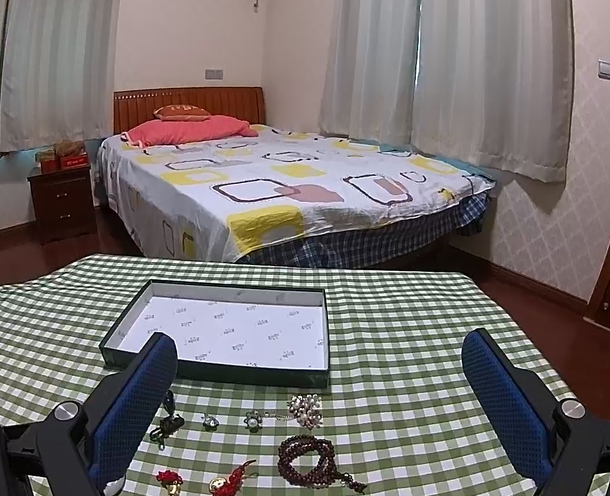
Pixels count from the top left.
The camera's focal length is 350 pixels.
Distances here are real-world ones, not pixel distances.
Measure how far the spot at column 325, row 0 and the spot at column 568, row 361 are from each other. 2785 millimeters
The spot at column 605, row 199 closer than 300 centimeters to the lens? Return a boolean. True
